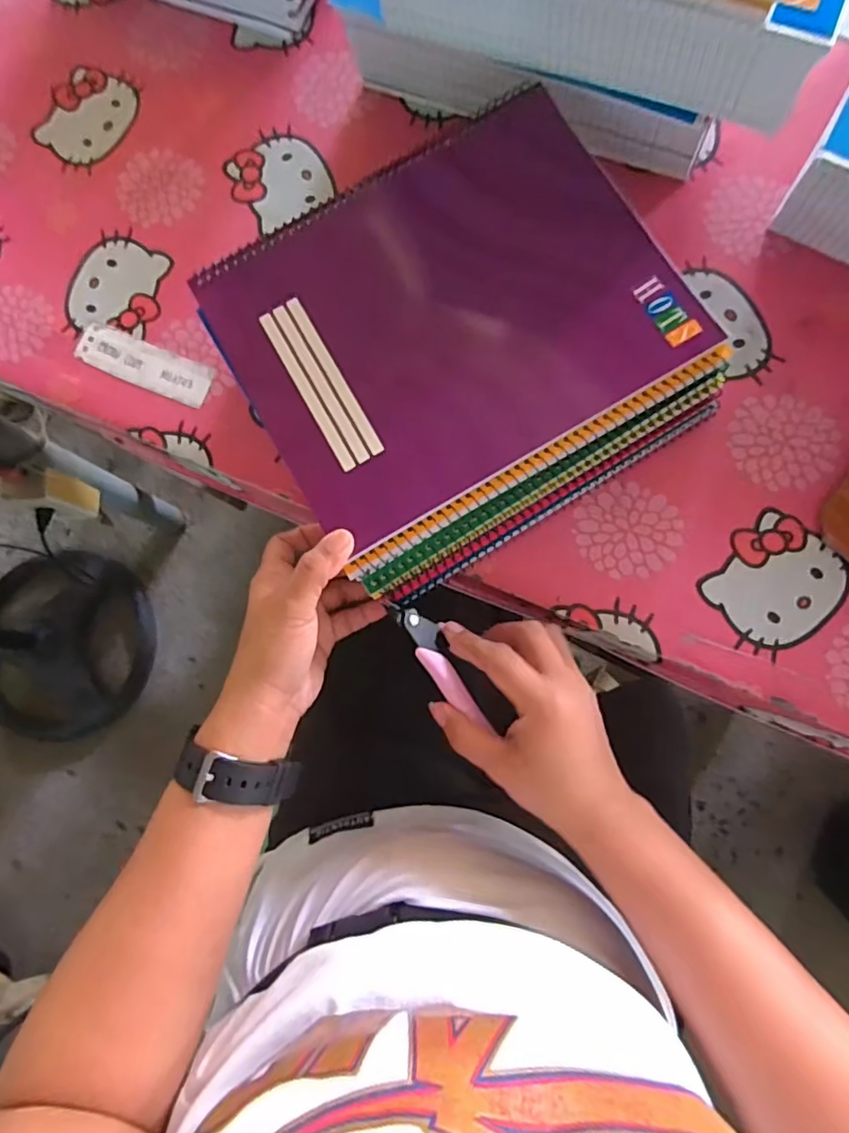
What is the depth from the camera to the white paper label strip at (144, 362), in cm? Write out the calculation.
Opposite edges: (79, 340), (209, 391)
Real span across the line of sight ≈ 10.1 cm
Apparent span = sqrt((209 - 79)^2 + (391 - 340)^2) = 140 px
Focal length ≈ 570 px
Depth = focal length * real span / apparent span = 570 * 10.1 / 140 = 41.1 cm
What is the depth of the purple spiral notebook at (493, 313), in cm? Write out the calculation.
Opposite edges: (278, 453), (650, 234)
Real span across the line of sight ≈ 25.6 cm
Apparent span = sqrt((650 - 278)^2 + (453 - 234)^2) = 432 px
Depth = focal length * real span / apparent span = 570 * 25.6 / 432 = 33.8 cm
